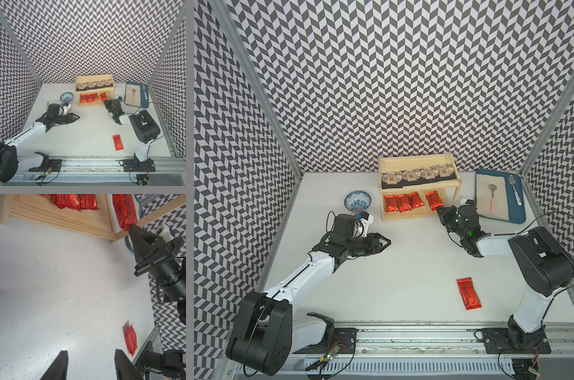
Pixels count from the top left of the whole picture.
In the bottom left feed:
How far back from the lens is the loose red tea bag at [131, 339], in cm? about 36.3 cm
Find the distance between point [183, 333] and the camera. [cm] about 63.7 cm
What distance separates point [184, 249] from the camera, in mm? about 619 mm
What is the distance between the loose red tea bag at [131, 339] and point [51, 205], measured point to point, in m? about 0.410 m
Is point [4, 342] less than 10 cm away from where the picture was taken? no
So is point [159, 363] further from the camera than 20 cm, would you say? yes
